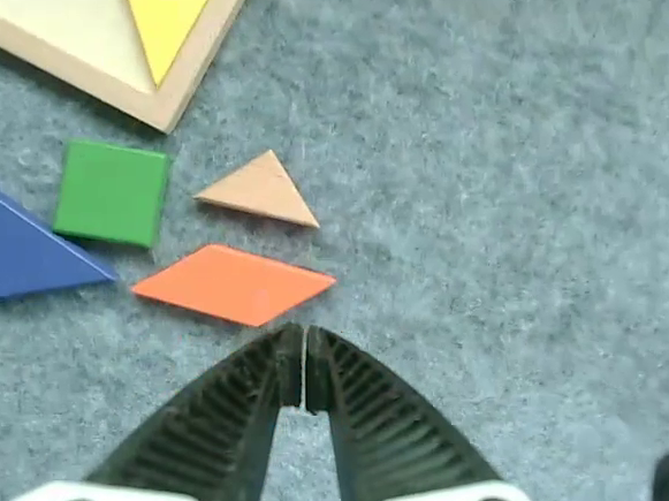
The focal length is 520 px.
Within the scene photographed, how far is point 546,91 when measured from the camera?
0.672 feet

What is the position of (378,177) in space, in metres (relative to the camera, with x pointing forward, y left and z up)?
(0.201, -0.017, 0.028)

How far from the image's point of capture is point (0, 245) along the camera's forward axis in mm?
185

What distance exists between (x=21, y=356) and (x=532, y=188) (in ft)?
0.673

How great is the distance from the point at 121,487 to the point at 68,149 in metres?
0.144

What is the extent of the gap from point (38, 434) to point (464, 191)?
0.610 feet

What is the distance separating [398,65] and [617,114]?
0.295 ft

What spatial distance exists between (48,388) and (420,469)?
0.167m

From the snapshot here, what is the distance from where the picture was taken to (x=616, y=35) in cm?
20.6

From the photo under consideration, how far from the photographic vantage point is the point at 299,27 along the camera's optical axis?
19.8cm

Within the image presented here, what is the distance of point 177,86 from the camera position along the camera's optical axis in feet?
0.617

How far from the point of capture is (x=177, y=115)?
0.192 metres

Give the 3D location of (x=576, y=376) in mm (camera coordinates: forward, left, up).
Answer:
(207, -96, -50)

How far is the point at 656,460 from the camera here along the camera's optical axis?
0.691 feet

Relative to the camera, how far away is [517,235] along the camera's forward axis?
205mm

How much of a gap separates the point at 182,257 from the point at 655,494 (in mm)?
211

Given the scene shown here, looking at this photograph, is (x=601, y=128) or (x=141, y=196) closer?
(x=141, y=196)

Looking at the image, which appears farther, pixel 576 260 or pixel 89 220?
pixel 576 260

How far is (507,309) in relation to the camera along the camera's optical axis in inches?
8.07

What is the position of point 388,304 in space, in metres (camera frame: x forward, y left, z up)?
(0.202, -0.021, -0.021)

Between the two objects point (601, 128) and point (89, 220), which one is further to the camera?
point (601, 128)
